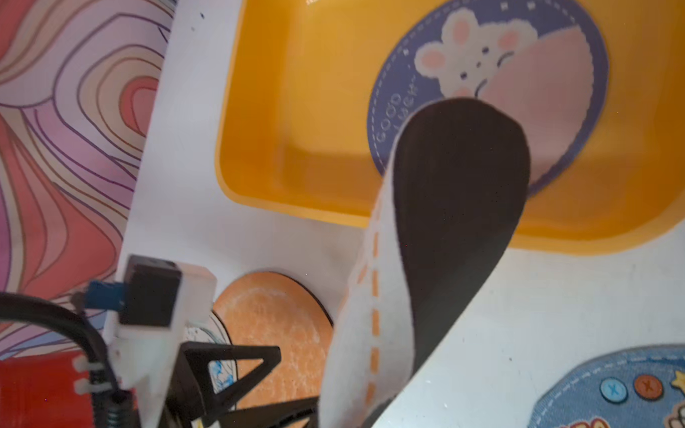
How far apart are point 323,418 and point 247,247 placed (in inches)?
13.41

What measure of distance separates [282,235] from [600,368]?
0.957 ft

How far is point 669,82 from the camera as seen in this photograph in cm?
22.0

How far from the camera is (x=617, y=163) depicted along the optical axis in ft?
0.744

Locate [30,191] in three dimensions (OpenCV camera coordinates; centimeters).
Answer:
(-46.2, -2.9, 50.0)

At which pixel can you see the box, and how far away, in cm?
(289, 100), 38.9 cm

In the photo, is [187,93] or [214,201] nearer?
[214,201]

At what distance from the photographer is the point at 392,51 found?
1.080 feet

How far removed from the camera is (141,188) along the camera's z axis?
21.26 inches

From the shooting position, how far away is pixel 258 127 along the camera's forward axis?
36.9 cm

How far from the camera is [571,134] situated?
24.2 centimetres

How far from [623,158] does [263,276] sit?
323mm

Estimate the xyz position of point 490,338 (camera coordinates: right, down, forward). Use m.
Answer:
(0.112, 0.088, 0.249)

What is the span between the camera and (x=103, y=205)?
1.897 ft

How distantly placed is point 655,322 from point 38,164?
0.721 m

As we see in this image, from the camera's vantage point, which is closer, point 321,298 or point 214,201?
point 321,298

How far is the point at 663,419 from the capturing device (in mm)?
194

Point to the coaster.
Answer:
(450, 213)
